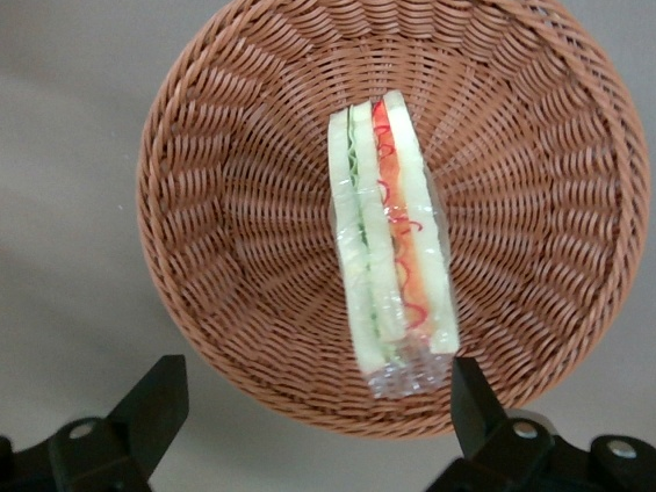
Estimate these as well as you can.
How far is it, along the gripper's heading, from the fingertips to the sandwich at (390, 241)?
5.8 cm
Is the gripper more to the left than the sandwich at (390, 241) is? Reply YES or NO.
YES
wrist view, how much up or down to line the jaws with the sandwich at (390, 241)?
up: 3.3 cm
